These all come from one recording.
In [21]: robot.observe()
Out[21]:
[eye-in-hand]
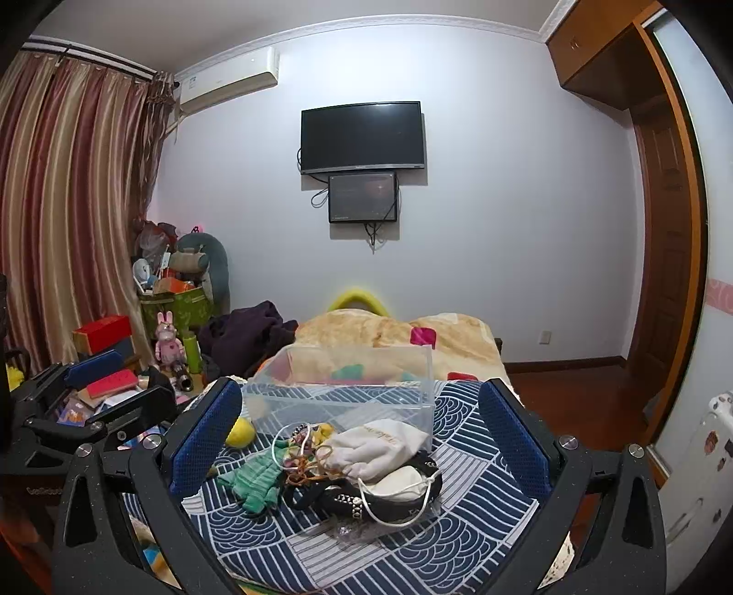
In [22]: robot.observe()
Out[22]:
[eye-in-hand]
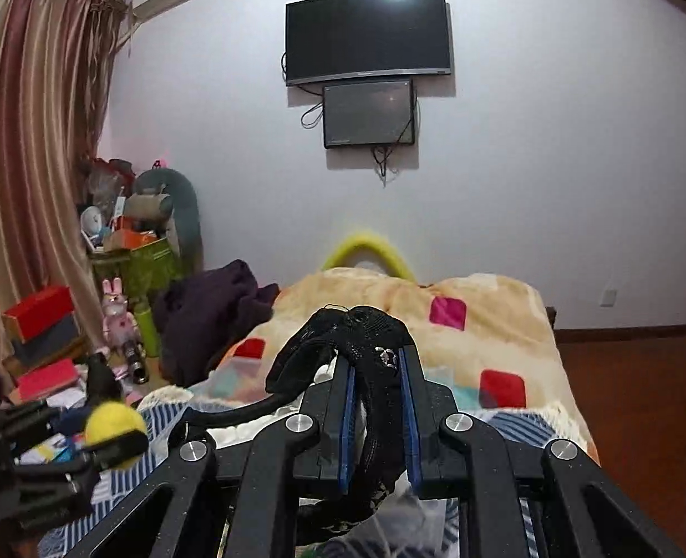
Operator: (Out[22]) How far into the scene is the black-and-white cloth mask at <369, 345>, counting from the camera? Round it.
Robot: Its depth is about 0.1 m.
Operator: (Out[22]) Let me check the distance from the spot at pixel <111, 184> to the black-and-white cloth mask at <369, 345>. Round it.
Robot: Roughly 2.1 m in a straight line.
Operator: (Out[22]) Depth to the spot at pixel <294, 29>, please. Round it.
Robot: Approximately 1.3 m.
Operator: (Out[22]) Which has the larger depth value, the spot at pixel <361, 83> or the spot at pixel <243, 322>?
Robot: The spot at pixel <361, 83> is the farther one.
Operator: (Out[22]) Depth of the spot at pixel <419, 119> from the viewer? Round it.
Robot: The camera is 1.3 m from the spot at pixel <419, 119>.
